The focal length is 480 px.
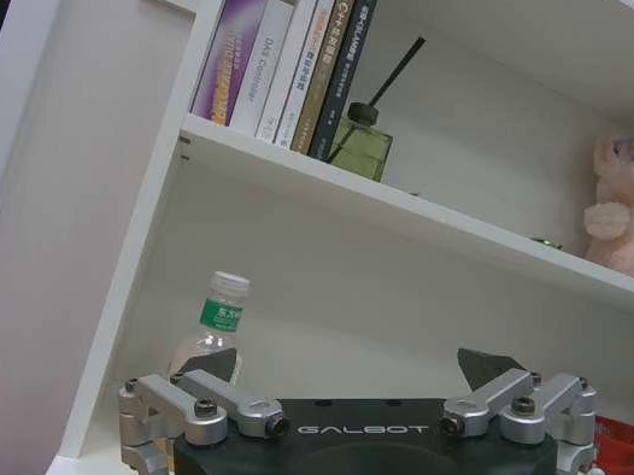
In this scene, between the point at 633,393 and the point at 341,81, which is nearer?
the point at 341,81

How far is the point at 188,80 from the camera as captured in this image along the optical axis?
1.508ft

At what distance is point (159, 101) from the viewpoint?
69.1 cm

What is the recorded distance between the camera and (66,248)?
66.4 centimetres

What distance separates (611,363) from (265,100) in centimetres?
84.5

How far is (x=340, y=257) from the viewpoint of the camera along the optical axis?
0.758 meters

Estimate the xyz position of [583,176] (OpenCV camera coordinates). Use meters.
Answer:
(0.501, -0.114, 0.884)

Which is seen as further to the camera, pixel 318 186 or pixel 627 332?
pixel 627 332

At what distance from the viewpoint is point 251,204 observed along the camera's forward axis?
71.7cm

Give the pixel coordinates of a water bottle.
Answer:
(215,328)

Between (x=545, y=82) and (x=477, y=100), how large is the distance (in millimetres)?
135

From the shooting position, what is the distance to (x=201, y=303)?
704mm

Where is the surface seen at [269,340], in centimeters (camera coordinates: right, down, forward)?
(-7.4, 15.9, 73.3)

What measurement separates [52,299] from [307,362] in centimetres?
38.1

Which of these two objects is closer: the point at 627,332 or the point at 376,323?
the point at 376,323

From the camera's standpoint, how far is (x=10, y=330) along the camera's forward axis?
647 millimetres

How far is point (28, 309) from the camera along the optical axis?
65.3cm

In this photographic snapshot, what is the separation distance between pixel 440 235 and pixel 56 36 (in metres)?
0.591
